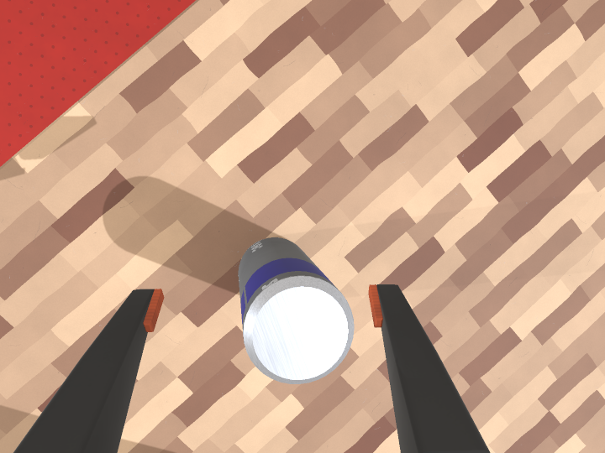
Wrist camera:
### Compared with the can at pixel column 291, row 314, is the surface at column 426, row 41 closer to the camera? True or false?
false

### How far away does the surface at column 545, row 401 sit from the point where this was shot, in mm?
approximately 392 millimeters

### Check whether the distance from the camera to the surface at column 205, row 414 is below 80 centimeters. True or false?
true

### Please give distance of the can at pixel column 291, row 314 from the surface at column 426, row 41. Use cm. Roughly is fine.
approximately 24 centimeters

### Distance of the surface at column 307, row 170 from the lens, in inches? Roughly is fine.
approximately 13 inches

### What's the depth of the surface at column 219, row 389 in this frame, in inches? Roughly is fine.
approximately 14 inches

